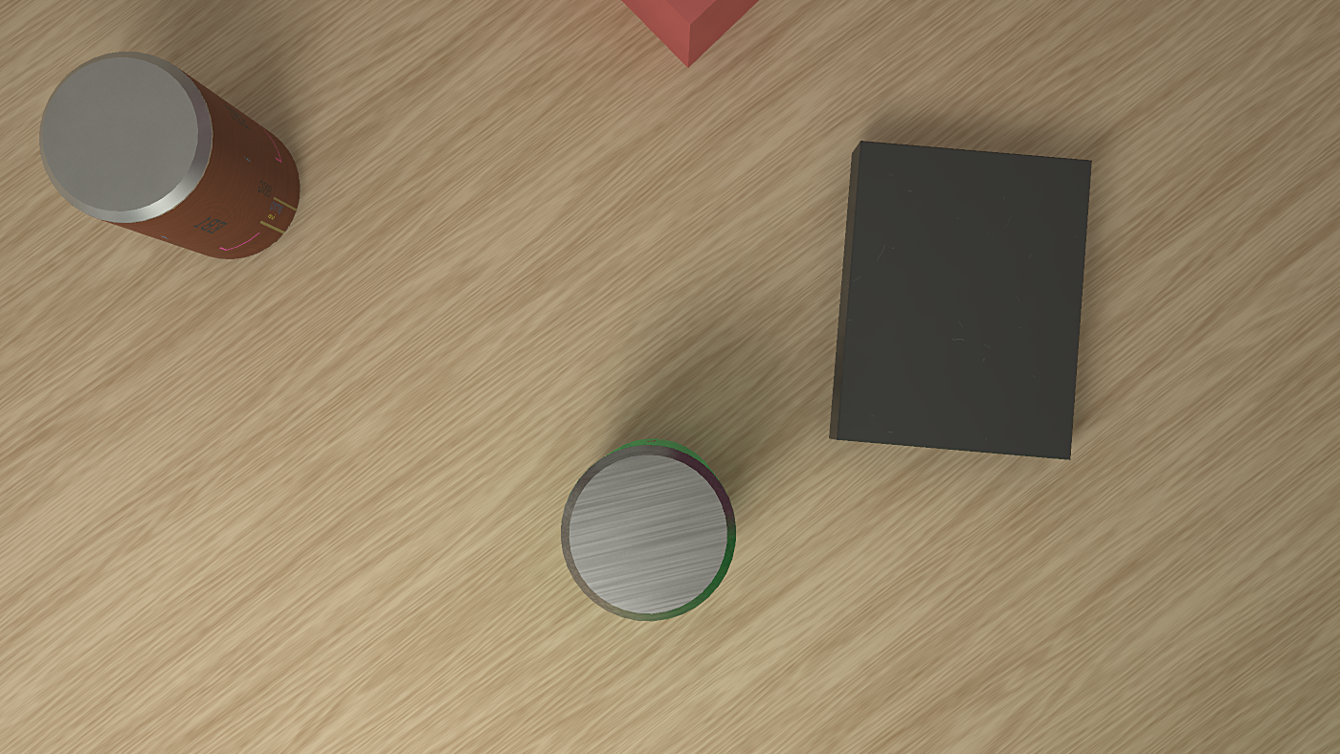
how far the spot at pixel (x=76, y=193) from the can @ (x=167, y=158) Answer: Somewhere around 4.1 cm.
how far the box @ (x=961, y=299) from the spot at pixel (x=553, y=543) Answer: Somewhere around 24.5 cm.
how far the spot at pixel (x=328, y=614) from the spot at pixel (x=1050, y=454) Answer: Somewhere around 38.1 cm.
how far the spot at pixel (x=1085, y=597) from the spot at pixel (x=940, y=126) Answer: Somewhere around 26.0 cm.
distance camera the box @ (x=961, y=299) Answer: The box @ (x=961, y=299) sits about 50.3 cm away.
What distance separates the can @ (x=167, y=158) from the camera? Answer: It's about 42.2 cm away.
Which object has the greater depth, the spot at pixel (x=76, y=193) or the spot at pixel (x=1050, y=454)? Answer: The spot at pixel (x=1050, y=454) lies farther out.
